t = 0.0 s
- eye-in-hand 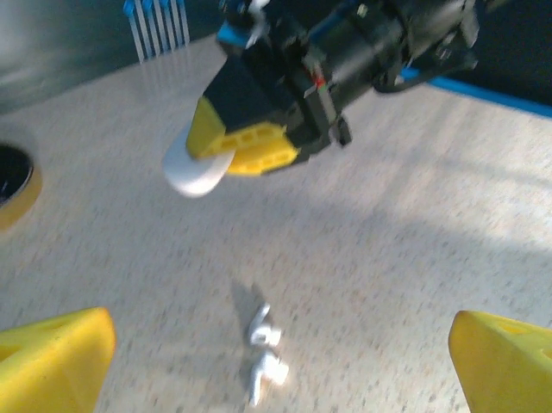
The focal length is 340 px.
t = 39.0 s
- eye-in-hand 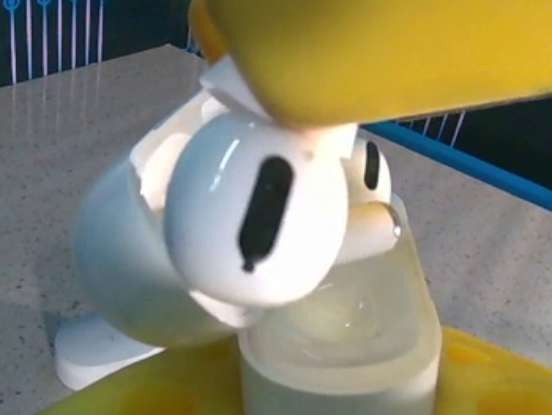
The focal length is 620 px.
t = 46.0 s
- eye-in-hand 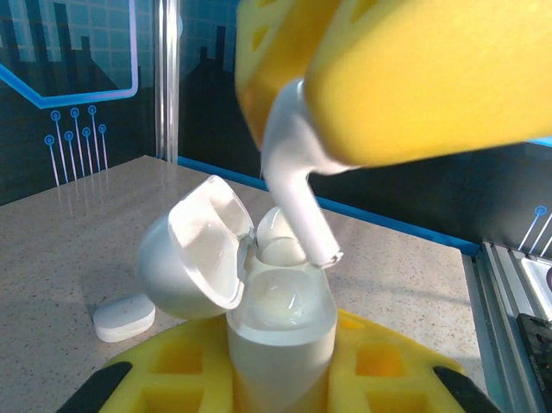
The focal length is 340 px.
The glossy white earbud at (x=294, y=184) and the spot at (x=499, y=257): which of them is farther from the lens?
the spot at (x=499, y=257)
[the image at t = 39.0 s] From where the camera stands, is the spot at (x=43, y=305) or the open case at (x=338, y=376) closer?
the open case at (x=338, y=376)
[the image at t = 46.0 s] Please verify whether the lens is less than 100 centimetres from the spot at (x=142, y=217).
yes
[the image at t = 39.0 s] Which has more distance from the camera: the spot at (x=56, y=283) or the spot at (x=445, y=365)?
the spot at (x=56, y=283)
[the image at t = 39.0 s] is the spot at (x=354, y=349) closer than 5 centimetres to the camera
no
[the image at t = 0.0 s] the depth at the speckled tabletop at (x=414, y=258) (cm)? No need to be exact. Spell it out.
twenty-nine centimetres
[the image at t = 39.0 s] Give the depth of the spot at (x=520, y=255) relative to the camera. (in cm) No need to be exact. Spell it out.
fifty-three centimetres
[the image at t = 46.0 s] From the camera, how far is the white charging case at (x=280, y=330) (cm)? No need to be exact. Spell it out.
six centimetres
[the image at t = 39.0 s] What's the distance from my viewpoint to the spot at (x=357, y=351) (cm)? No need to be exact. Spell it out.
six centimetres
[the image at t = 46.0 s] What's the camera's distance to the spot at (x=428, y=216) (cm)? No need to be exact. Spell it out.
sixty-six centimetres
